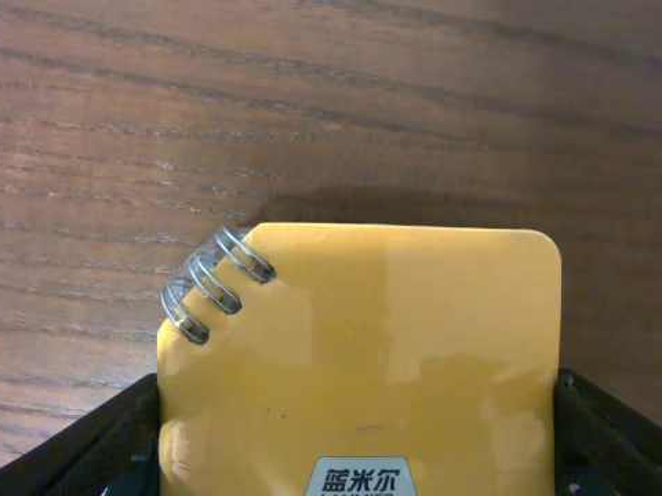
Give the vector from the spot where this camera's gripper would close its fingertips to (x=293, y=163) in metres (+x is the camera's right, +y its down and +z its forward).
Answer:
(-0.013, -0.054, 0.008)

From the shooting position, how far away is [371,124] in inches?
4.00

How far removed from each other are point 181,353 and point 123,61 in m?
0.071

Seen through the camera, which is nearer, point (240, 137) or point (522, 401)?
point (522, 401)

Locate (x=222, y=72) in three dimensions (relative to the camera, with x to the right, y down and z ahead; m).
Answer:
(-0.025, -0.041, 0.105)

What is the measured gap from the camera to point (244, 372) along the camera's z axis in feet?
0.276

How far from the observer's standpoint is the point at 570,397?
0.079m

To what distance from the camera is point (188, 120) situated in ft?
0.346

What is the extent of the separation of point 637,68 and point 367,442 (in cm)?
10.0

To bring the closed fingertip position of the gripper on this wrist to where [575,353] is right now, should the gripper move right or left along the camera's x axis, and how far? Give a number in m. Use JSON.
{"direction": "right", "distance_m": 0.049}

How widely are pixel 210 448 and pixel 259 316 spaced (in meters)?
0.026

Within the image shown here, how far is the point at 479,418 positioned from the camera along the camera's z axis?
8.2 cm

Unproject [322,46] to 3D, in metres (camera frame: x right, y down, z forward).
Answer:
(-0.002, -0.047, 0.103)

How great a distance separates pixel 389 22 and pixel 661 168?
69mm

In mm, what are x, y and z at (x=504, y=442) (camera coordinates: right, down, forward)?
(32, 37, 82)

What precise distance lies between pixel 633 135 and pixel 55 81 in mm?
134

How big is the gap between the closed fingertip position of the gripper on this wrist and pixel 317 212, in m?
0.044

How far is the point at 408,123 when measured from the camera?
0.101 metres

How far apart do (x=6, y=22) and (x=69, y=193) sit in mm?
45

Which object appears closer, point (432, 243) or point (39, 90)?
point (432, 243)

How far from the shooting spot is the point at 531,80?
0.324ft

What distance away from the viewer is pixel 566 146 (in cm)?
9.7

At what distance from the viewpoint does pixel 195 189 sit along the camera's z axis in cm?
10.4

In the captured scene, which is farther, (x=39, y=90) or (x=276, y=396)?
(x=39, y=90)
